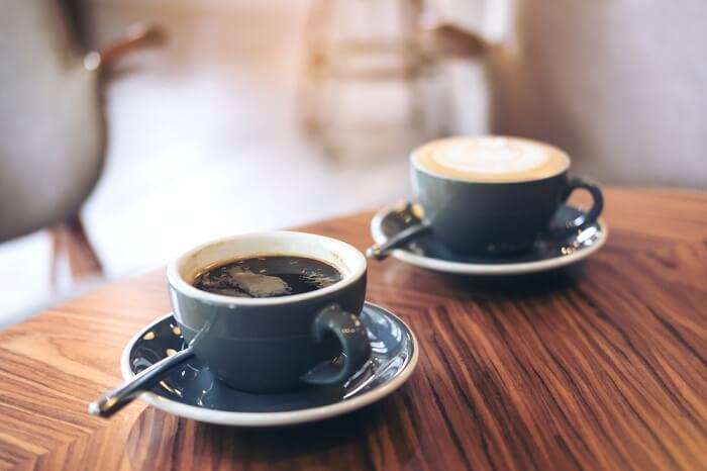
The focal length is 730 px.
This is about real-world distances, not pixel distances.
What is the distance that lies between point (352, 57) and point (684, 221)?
2.01 meters

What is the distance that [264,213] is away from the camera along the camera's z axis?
186 cm

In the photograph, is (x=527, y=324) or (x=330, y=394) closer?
(x=330, y=394)

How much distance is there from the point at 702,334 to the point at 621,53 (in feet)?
2.86

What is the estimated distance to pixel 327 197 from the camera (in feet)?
6.44

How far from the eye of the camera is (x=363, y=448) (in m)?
0.37

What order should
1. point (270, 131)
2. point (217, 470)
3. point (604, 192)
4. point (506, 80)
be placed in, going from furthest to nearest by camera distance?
point (270, 131) > point (506, 80) > point (604, 192) > point (217, 470)

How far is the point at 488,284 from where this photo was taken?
0.58m

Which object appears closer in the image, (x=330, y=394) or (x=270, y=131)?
(x=330, y=394)

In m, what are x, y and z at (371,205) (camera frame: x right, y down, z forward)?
(0.05, -0.08, 1.90)

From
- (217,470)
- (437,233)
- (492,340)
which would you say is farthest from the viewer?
(437,233)

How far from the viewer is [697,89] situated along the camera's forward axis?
114 cm

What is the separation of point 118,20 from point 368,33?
1119mm

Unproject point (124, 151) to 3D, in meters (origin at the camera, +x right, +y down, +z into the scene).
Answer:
(-0.74, -0.27, 2.37)

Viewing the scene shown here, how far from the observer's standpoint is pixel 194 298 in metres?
0.38

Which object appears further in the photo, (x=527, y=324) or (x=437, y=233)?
(x=437, y=233)

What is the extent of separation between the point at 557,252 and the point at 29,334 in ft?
1.35

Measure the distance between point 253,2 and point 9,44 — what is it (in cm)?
261

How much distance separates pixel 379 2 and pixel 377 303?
246 centimetres

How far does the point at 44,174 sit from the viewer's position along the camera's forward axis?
1109mm

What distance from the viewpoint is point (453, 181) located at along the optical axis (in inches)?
22.4

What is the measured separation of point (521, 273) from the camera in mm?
558

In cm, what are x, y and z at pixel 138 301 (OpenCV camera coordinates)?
(-16, 5, 55)
